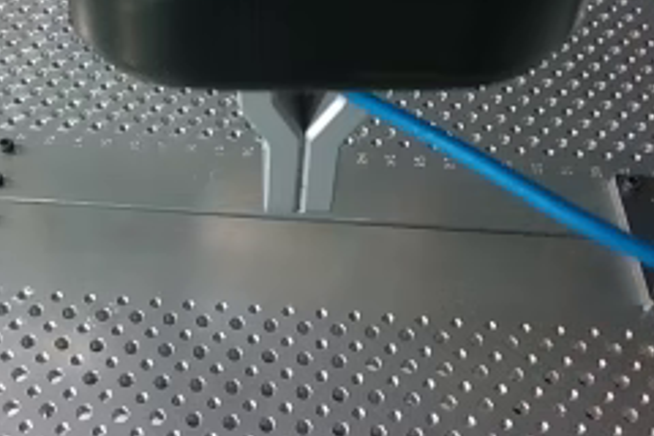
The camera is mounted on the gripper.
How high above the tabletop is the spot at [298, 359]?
approx. 0mm

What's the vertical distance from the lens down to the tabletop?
approx. 440mm

